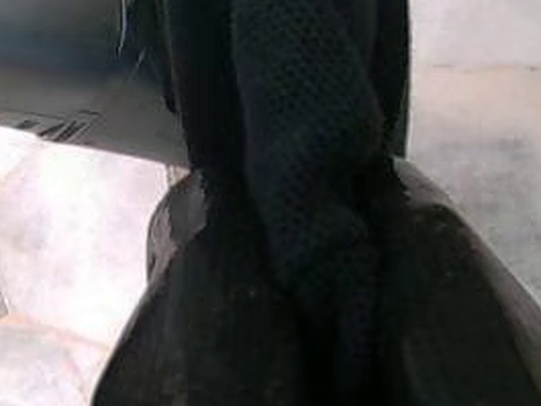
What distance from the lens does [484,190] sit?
846 millimetres

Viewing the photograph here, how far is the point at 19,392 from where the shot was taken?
0.862m

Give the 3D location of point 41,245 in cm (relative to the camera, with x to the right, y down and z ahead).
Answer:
(-25.4, 4.8, 90.7)

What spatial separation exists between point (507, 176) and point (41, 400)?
0.533 m

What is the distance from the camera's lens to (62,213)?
2.999ft

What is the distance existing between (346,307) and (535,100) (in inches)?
33.40

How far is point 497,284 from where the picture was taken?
6.3cm

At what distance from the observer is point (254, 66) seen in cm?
7.1

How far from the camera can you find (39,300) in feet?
2.916

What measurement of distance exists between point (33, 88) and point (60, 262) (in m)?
0.595

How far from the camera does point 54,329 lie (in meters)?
0.876

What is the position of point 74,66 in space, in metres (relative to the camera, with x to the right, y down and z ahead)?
(-0.078, -0.054, 0.328)

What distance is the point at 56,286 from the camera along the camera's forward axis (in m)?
0.890

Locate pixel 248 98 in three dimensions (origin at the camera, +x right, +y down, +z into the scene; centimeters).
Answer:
(-0.2, -0.9, 7.2)

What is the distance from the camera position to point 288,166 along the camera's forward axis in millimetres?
66
